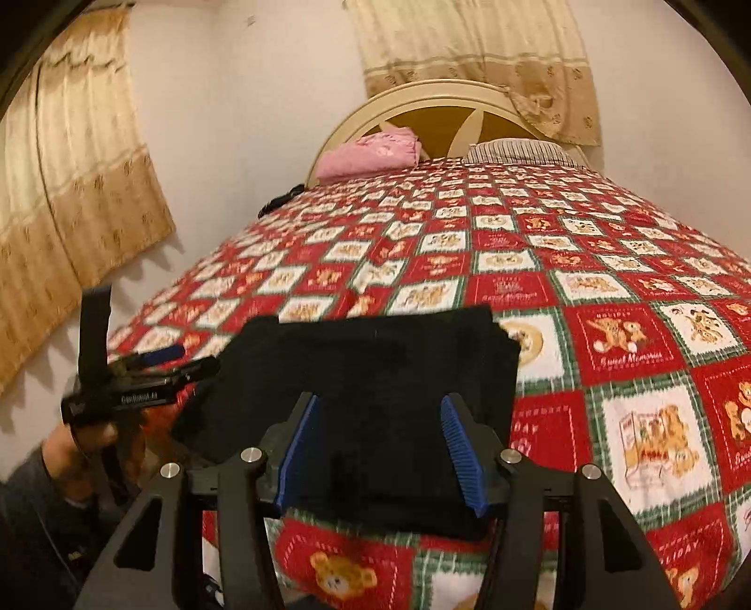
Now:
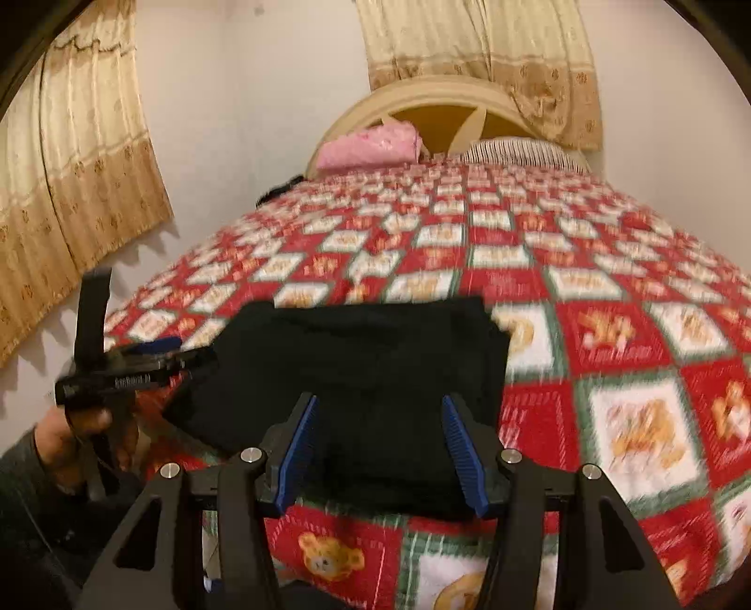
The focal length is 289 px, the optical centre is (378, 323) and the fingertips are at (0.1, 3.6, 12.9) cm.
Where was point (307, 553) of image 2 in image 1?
[319, 573]
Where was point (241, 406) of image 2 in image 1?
[248, 425]
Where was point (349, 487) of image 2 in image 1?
[359, 505]
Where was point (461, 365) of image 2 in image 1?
[467, 374]
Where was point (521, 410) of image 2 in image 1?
[533, 422]
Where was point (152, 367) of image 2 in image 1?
[158, 383]
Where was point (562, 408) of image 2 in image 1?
[574, 419]
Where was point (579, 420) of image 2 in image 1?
[591, 430]
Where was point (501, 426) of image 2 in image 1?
[512, 441]
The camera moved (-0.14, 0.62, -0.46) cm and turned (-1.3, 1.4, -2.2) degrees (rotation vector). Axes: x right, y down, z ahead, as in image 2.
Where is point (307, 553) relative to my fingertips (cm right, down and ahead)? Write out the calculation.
Same point in image 1: (319, 573)
Lens distortion: too large to triangulate
Depth by eye ≈ 12.1 cm
Right of the camera ≈ -4.0 cm
Down from the camera ≈ 13.0 cm
From the fingertips = (right, down, depth) − fingertips = (-4.0, 13.0, 12.1) − (0.1, 3.6, 12.9) = (-4.1, 9.4, -0.8) cm
Would the fingertips close on that exact spot? no
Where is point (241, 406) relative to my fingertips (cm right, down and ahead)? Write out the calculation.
Same point in image 1: (248, 425)
Lens distortion: too large to triangulate
Depth by eye ≈ 20.2 cm
Right of the camera ≈ -10.8 cm
Down from the camera ≈ 6.5 cm
From the fingertips = (right, down, depth) − fingertips = (-10.8, 6.5, 20.2) − (0.1, 3.6, 12.9) = (-10.9, 2.9, 7.3) cm
Would the fingertips close on that exact spot? no
